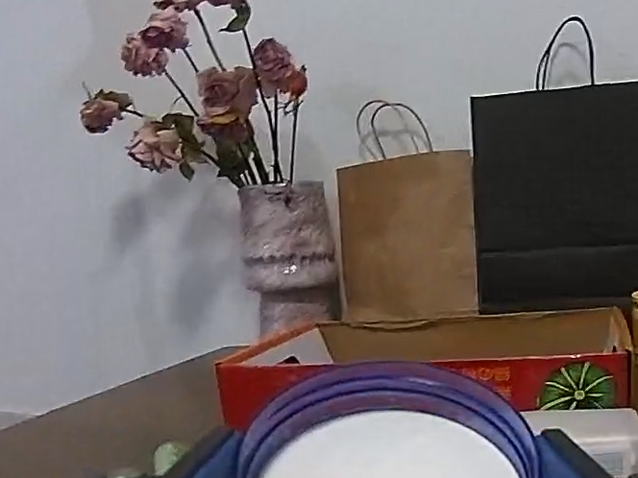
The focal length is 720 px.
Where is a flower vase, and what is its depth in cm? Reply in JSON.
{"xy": [288, 234], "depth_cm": 96.9}
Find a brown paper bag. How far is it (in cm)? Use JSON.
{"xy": [405, 212], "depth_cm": 97.2}
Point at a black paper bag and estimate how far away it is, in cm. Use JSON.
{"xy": [576, 203], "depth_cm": 84.9}
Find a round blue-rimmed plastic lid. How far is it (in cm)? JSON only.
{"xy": [363, 386], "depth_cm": 14.7}
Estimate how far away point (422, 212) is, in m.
0.962
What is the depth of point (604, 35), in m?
0.919
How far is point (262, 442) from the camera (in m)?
0.137
